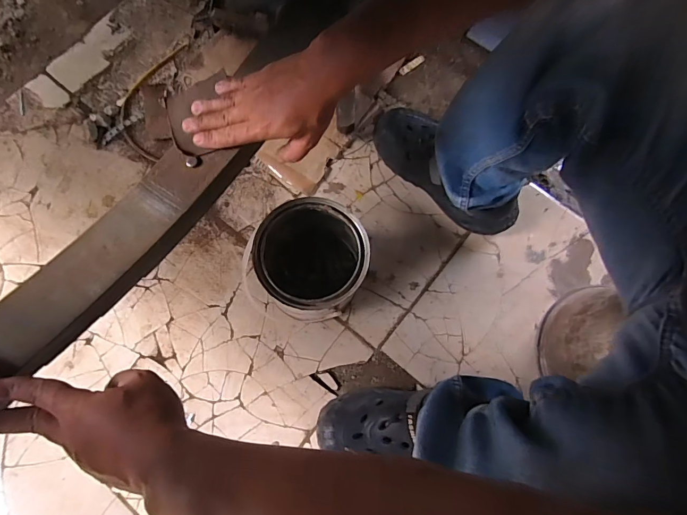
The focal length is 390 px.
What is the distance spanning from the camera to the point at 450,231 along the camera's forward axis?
0.67m

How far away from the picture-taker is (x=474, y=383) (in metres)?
0.47

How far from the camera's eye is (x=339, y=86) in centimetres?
35.4

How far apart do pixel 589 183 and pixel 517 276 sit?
28.8 centimetres

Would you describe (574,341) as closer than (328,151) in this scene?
Yes

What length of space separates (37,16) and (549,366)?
1.10 meters

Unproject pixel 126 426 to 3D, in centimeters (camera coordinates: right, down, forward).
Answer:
(-14.9, 11.6, 25.3)

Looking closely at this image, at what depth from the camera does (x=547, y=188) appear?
0.70 metres

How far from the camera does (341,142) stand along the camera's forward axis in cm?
70.3

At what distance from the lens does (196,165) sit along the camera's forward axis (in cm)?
40.3

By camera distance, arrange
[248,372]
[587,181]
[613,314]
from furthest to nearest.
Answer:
1. [248,372]
2. [613,314]
3. [587,181]

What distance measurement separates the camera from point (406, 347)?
61.7cm

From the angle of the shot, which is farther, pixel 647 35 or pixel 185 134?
pixel 185 134

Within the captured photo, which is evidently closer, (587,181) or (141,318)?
(587,181)

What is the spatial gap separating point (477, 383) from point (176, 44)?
78.0cm

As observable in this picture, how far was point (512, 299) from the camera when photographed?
649mm

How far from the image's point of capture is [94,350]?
580 millimetres

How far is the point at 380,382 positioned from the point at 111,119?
65.3 centimetres

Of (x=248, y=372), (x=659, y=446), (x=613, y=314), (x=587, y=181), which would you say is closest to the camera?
(x=659, y=446)

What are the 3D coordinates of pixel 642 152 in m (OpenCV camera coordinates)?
(0.230, -0.082, 0.322)

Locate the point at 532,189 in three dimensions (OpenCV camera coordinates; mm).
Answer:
(325, -118, 704)

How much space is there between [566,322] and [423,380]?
0.725 feet

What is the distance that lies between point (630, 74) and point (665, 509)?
0.862 ft
